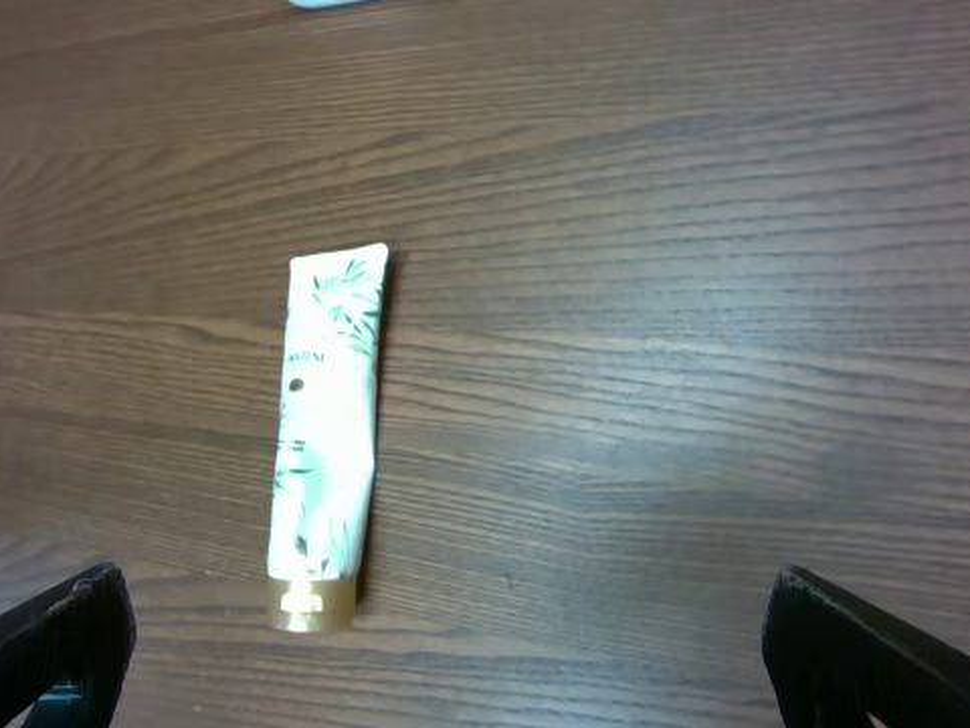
Edge to edge, the tube at (336, 280) spans 0.053 m.
The longest visible dimension of the tube at (336, 280) is 0.211 m.
From where the picture was taken, the tube at (336, 280) is about 0.379 m away.
